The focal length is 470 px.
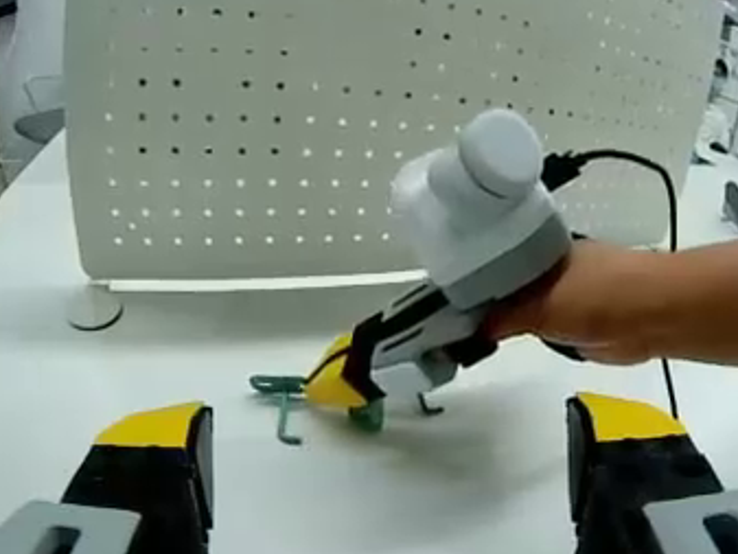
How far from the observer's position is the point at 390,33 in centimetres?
31.5

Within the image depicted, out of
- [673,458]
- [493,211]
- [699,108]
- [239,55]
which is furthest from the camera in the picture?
[699,108]

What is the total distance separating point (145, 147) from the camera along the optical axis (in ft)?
1.01

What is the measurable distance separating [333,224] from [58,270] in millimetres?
266

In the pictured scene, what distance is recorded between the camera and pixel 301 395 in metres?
0.31

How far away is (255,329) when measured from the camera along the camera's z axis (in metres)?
0.36

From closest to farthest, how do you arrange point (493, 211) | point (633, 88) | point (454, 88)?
point (493, 211) < point (454, 88) < point (633, 88)

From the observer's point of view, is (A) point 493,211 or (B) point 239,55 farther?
(B) point 239,55

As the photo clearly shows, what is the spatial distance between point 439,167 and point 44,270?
1.246ft

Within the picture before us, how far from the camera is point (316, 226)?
389 millimetres

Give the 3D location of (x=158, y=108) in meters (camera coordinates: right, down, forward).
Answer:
(-0.154, -0.116, 0.294)

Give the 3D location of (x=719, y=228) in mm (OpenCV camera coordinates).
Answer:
(668, -58, 699)

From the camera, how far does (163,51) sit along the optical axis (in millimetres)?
273

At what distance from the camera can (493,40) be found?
34.1cm

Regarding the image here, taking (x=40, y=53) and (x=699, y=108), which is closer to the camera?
(x=699, y=108)

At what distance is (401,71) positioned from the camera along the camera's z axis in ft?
1.10

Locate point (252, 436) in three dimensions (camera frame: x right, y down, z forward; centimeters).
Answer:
(-7.1, 10.2, 27.1)

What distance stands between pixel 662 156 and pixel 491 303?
449 millimetres

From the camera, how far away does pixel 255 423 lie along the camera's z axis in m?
0.28

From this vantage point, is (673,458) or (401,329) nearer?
(673,458)

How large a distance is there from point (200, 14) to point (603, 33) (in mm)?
372

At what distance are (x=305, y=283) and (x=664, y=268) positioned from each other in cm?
30.7

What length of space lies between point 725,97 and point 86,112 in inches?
203.05
